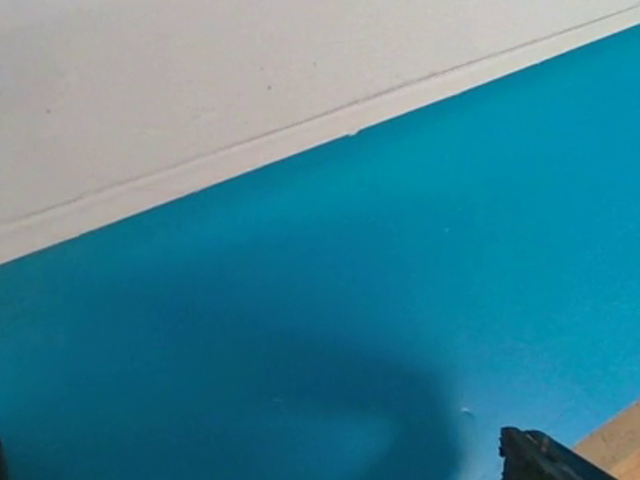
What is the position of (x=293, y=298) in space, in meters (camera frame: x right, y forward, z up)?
(-0.005, 0.105, -0.009)

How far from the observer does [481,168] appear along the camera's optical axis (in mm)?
114

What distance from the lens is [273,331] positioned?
104 mm

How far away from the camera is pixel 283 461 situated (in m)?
0.10

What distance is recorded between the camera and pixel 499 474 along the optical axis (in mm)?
113

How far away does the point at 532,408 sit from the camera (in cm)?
11.5

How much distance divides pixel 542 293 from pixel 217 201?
0.06 meters

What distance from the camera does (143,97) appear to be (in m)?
0.10

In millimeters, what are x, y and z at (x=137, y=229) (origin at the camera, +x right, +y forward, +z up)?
(-29, 100, 2)

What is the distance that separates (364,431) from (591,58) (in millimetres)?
77

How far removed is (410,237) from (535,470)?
0.04 meters

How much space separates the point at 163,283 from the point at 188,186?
1.6 centimetres

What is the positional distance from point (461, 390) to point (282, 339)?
32 mm

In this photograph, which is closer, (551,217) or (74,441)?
(74,441)

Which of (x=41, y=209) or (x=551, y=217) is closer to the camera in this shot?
(x=41, y=209)

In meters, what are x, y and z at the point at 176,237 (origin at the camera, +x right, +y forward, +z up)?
(-0.023, 0.101, 0.000)

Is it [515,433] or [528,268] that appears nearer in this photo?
[515,433]

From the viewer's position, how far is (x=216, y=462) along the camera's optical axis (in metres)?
0.10

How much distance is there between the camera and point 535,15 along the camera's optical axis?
118 mm

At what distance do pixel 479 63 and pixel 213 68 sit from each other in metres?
0.05

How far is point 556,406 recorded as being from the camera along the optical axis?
0.12 meters
